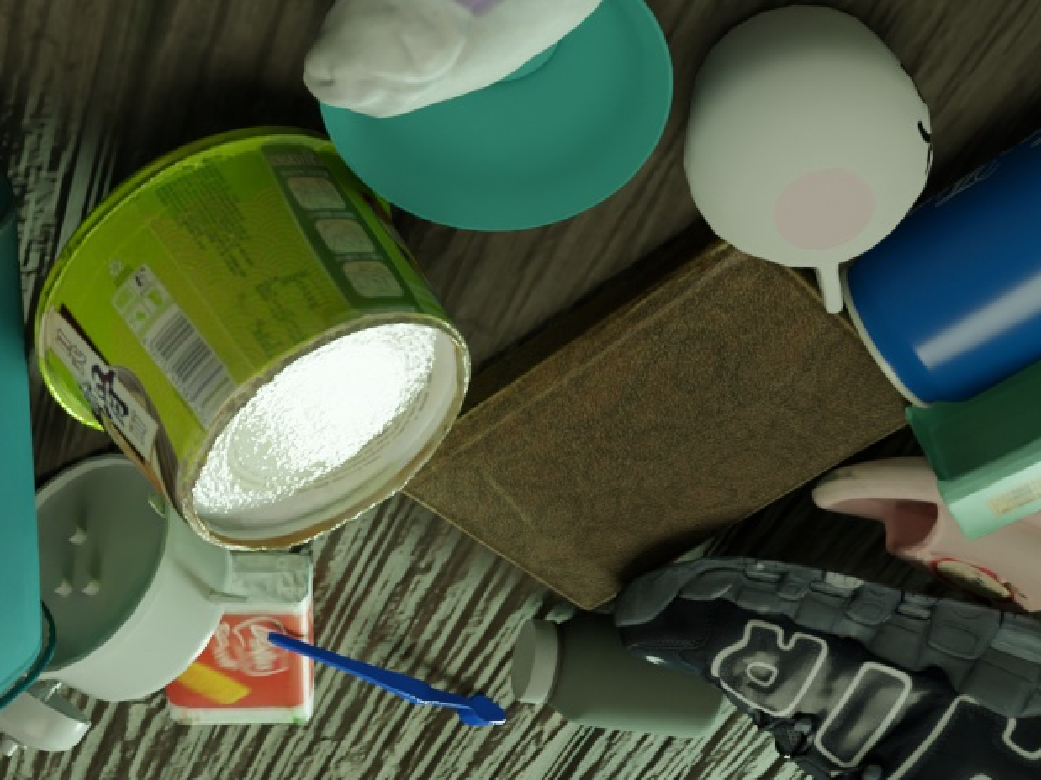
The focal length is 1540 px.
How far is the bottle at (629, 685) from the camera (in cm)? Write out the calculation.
Opposite edges: (516, 640), (723, 717)
Physical size ≈ 11.8 cm
Apparent size = √((723 - 516)² + (717 - 640)²) = 221 px
Depth = focal length · physical size / apparent size = 1540 · 11.8 / 221 = 82.2 cm
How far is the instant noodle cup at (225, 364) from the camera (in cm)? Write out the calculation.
Opposite edges: (134, 175), (372, 507)
Physical size ≈ 15.1 cm
Apparent size = √((372 - 134)² + (507 - 175)²) = 408 px
Depth = focal length · physical size / apparent size = 1540 · 15.1 / 408 = 57.0 cm
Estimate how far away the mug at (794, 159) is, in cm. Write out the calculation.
Opposite edges: (874, 31), (730, 244)
Physical size ≈ 9.6 cm
Apparent size = √((874 - 730)² + (244 - 31)²) = 257 px
Depth = focal length · physical size / apparent size = 1540 · 9.6 / 257 = 57.5 cm
